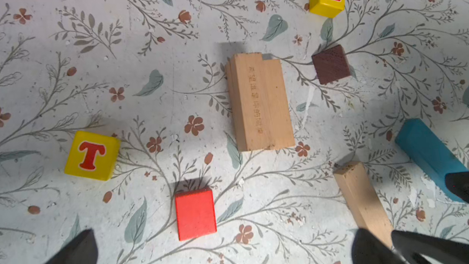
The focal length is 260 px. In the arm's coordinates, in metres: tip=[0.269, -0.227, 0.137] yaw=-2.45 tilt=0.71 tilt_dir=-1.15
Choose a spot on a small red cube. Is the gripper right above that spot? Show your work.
Small red cube: pixel (194, 203)
Spot straight below the gripper: (188, 199)
Offset right in the image ~ 0.004 m
Offset up in the image ~ -0.002 m
Image right, in the arm's axes = (cos(yaw), sin(yaw)) = (cos(-2.45), sin(-2.45)) = (-0.770, -0.638)
Image up, in the arm's axes = (-sin(yaw), cos(yaw)) = (0.638, -0.770)
Move = offset right * image right + offset up * image up = 0.004 * (-0.770, -0.638) + (-0.002) * (0.638, -0.770) = (-0.004, -0.001) m
Target = tip + move = (0.269, -0.227) + (-0.004, -0.001) = (0.265, -0.228) m
Length of the move = sqrt((-0.004)**2 + (-0.001)**2) = 0.004 m
Lined up (within 0.02 m)? 0.004 < 0.02, so yes
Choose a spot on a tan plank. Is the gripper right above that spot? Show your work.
Tan plank: pixel (352, 179)
Spot straight below the gripper: (188, 199)
Offset right in the image ~ 0.150 m
Offset up in the image ~ 0.011 m
Image right, in the arm's axes = (cos(yaw), sin(yaw)) = (cos(-2.45), sin(-2.45)) = (-0.770, -0.638)
Image up, in the arm's axes = (-sin(yaw), cos(yaw)) = (0.638, -0.770)
Move = offset right * image right + offset up * image up = 0.150 * (-0.770, -0.638) + 0.011 * (0.638, -0.770) = (-0.108, -0.104) m
Target = tip + move = (0.269, -0.227) + (-0.108, -0.104) = (0.161, -0.331) m
Length of the move = sqrt((-0.108)**2 + (-0.104)**2) = 0.150 m
Lined up (within 0.02 m)? 0.150 >= 0.02, so no
